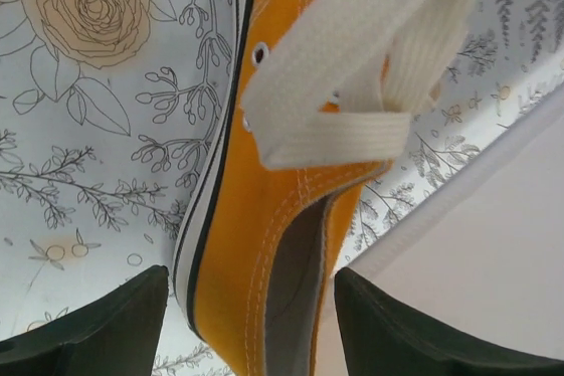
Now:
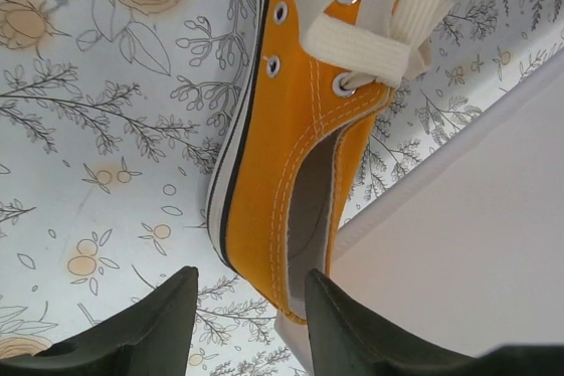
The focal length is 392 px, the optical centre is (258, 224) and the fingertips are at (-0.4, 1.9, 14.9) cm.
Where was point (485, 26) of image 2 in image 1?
[483, 61]
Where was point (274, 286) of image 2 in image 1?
out of view
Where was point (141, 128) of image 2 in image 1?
[97, 195]
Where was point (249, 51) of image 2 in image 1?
[222, 103]
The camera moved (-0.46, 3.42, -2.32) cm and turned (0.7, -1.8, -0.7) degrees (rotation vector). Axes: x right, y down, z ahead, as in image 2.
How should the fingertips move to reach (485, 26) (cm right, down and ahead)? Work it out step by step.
In image 1: (483, 61)
Lens distortion: small
Without the rotation = (483, 61) rotated by (-0.7, 1.8, 0.7) degrees = (500, 66)
Disparity in y = 66 - 26 = 40 px
Pixels from centre = 66 - 224 = -158 px
Depth = (focal length × move down - pixels from centre × move ahead) / disparity = (392 × 3.42 - (-158) × (-2.32)) / 40 = (1340.64 - 366.56) / 40 = 974.08 / 40 = 24.4 cm
Right of the camera ≈ 14.3 cm
Down from the camera ≈ -12.6 cm
Offset = (right, down, depth) - fingertips = (14.3, -12.6, 24.4) - (-0.4, 1.9, 14.9) = (14.7, -14.5, 9.5) cm
Between the fingers? no
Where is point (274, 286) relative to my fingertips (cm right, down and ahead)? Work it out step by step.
In image 1: out of view, so can't triangulate
Depth ≈ 15.7 cm
Right of the camera = (x - centre x) × depth / focal length = (274 - 258) × 15.7 / 392 = 0.6 cm
Down from the camera = (y - centre y) × depth / focal length = (286 - 224) × 15.7 / 392 = 2.5 cm
Offset = (right, down, depth) - fingertips = (0.6, 2.5, 15.7) - (-0.4, 1.9, 14.9) = (1.0, 0.6, 0.8) cm
Between the fingers? yes
